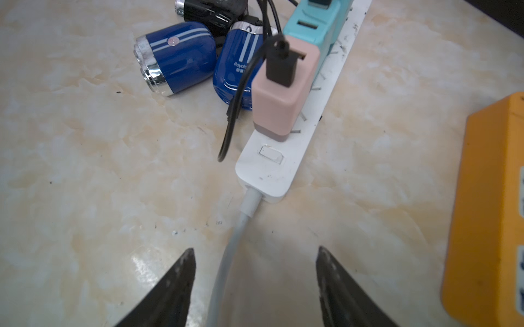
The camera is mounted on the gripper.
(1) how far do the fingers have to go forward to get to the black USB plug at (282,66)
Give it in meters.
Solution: 0.029m
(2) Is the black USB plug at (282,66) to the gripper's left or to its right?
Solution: Right
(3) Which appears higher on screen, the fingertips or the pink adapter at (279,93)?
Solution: The pink adapter at (279,93)
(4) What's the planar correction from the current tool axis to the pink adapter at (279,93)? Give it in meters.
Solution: Right by 0.011m, up by 0.073m
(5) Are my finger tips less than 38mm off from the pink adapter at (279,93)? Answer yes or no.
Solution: No
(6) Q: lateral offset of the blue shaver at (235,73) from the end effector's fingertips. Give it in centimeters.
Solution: Left by 1.9cm
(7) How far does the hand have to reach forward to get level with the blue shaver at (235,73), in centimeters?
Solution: 10.1cm
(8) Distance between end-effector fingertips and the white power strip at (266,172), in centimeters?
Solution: 5.1cm
